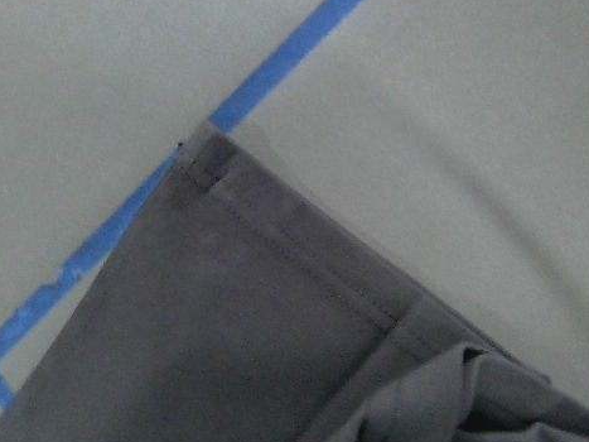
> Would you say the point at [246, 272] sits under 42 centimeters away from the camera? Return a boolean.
True
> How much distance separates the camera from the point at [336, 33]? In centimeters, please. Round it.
22 centimeters
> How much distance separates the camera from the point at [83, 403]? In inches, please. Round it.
9 inches
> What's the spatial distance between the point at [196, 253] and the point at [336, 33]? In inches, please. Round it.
4 inches
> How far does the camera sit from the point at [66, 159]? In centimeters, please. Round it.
23 centimeters
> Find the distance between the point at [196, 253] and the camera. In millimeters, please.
224 millimeters
